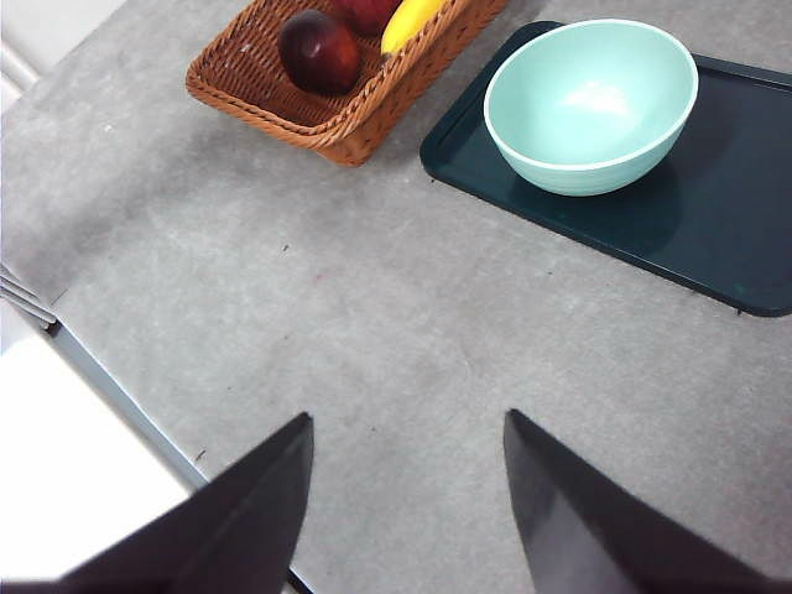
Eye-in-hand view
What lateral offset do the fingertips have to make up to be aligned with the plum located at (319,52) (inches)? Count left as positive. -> +2.6
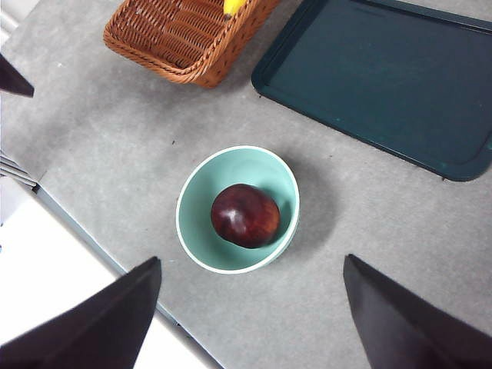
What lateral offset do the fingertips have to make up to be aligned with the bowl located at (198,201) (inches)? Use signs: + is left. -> +2.2
